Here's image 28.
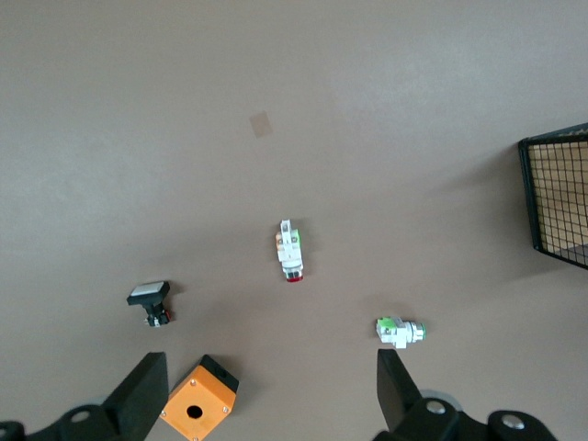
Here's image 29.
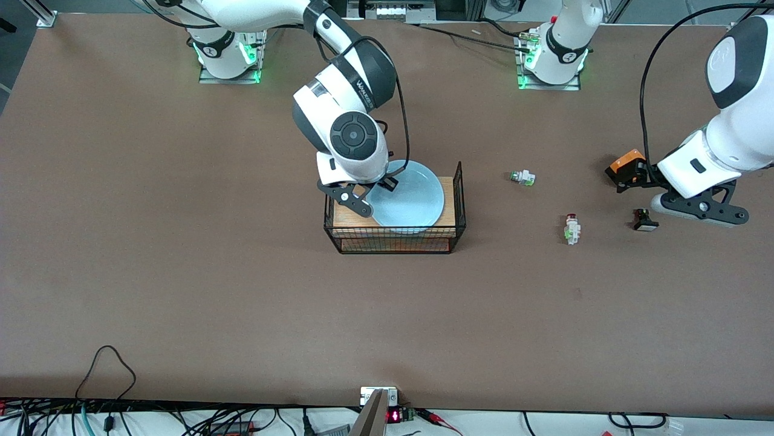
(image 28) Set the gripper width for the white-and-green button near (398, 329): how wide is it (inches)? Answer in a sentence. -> Width-wise, the white-and-green button near (398, 329) comes in at 1.6 in.
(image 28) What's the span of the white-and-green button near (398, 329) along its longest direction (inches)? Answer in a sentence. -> The maximum extent of the white-and-green button near (398, 329) is roughly 2.7 in.
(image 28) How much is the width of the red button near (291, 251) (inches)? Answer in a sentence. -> The true width of the red button near (291, 251) is 1.3 in.
